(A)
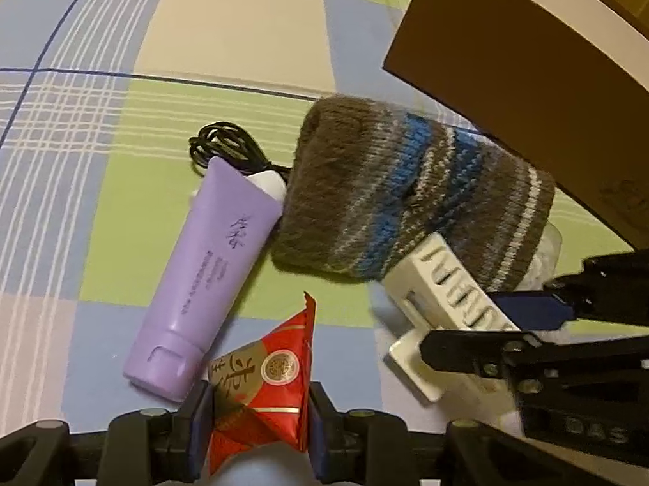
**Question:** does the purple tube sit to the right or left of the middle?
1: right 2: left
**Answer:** 2

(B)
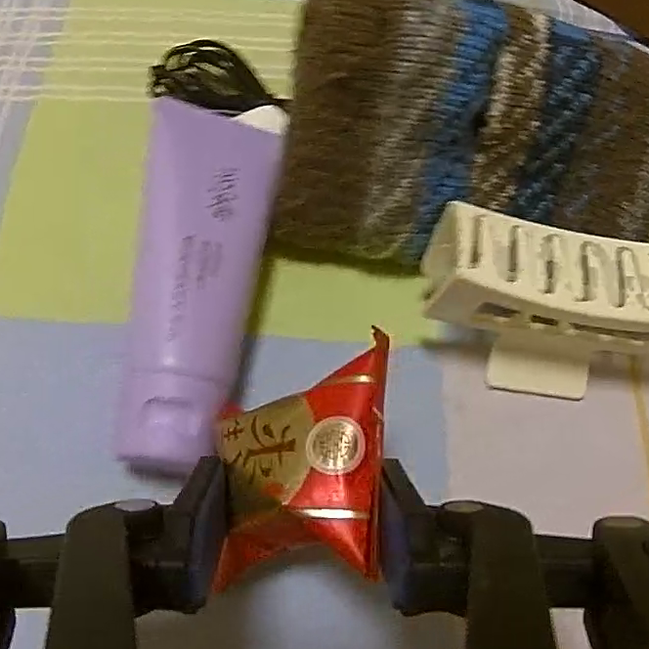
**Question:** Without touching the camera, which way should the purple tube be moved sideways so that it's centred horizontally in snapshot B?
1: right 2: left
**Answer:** 1

